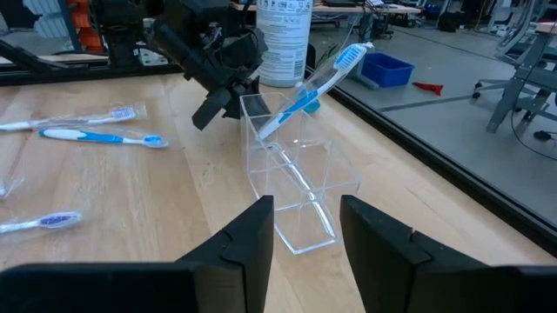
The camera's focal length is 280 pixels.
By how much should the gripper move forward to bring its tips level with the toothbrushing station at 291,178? 21.6 cm
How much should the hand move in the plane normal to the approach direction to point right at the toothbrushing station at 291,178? right 0.4 cm / down 8.8 cm
